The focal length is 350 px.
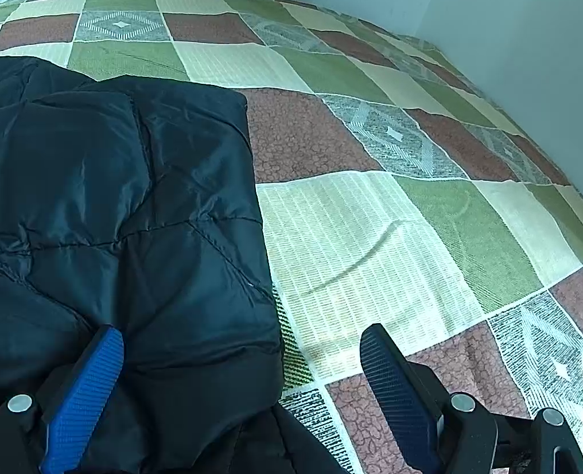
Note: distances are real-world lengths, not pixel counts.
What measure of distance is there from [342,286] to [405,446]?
0.276 feet

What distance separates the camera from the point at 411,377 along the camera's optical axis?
81 mm

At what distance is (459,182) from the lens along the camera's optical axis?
255 mm

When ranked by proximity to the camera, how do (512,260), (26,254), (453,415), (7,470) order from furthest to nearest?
(512,260), (26,254), (453,415), (7,470)

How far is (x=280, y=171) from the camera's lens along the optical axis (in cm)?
19.3

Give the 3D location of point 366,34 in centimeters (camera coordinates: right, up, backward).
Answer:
(14.0, 34.7, -52.7)

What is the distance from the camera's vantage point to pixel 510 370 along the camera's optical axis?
144 millimetres

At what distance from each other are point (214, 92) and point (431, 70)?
1.568 feet

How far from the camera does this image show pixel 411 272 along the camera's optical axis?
0.17 m

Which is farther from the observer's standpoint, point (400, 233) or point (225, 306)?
point (400, 233)

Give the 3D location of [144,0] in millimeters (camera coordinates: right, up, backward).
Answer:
(-185, 320, -364)

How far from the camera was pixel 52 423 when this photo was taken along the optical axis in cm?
5.4

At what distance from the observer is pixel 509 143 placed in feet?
1.28

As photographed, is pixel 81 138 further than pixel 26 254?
Yes

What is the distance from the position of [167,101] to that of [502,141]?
1.338ft

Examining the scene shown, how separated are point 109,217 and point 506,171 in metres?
0.36

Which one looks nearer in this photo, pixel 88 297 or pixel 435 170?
pixel 88 297

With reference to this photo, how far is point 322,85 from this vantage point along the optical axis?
0.29 m

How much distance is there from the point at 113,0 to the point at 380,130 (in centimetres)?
39.1

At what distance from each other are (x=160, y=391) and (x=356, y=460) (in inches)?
2.73

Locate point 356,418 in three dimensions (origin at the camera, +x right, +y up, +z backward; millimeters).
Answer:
(25, -64, -113)

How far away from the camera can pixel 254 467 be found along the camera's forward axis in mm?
85

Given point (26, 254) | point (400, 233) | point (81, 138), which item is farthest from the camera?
point (400, 233)
